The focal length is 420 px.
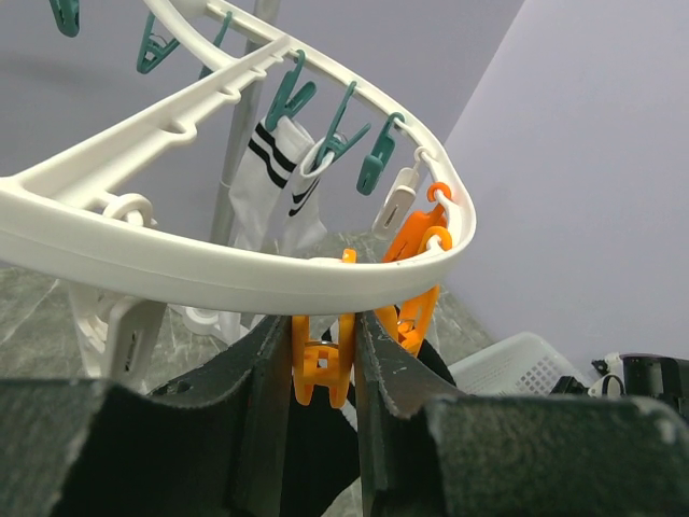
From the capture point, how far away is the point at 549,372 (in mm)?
705

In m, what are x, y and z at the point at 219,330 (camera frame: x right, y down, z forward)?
(-0.179, 0.100, 0.609)

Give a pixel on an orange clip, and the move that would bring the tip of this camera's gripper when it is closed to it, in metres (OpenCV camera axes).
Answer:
(321,376), offset (-0.001, 0.021, -0.008)

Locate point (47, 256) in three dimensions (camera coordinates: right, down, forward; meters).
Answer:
(-0.059, -0.001, 0.083)

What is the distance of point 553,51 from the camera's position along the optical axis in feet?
2.379

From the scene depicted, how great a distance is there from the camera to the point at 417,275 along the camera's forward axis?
5.30 inches

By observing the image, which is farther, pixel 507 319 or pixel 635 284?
pixel 507 319

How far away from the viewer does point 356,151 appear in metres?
0.805

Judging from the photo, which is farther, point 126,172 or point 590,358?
point 590,358

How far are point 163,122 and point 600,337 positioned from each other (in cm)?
78.7

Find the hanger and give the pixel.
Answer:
(248, 282)

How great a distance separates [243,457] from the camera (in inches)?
2.84

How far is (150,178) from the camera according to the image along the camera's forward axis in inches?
25.01

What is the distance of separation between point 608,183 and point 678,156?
0.315ft

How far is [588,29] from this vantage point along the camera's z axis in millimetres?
680

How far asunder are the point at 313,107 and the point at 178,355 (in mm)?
433

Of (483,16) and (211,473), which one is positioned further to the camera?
(483,16)

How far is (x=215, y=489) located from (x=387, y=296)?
0.238 feet

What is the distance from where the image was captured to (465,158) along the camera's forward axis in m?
0.890
